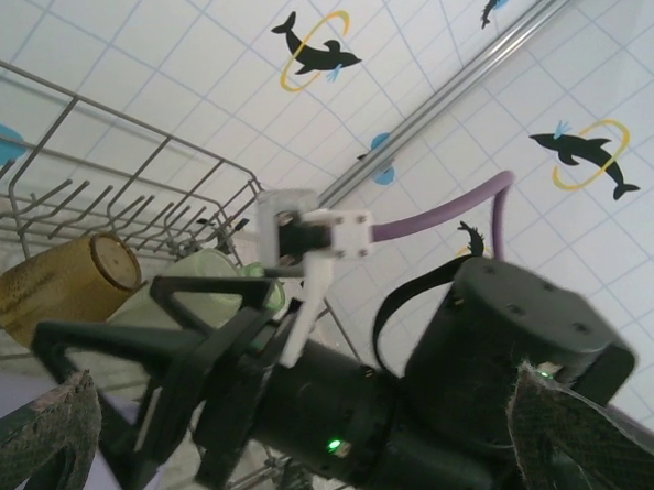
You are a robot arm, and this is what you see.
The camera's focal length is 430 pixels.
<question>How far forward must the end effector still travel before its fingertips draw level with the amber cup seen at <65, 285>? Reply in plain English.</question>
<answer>The forward distance from the fingertips along the gripper's axis to the amber cup seen at <65, 285> is 0.18 meters.</answer>
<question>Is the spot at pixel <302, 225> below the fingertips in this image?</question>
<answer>No.</answer>
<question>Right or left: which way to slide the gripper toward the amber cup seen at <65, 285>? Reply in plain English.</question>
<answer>For alignment with the amber cup seen at <65, 285>, the direction of travel is left.</answer>
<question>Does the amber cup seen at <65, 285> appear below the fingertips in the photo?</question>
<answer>No.</answer>
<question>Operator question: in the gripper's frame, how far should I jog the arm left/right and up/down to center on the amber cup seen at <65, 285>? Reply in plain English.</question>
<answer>Aligning the claw with the amber cup seen at <65, 285> in the gripper frame takes 0.16 meters to the left and 0.08 meters down.</answer>
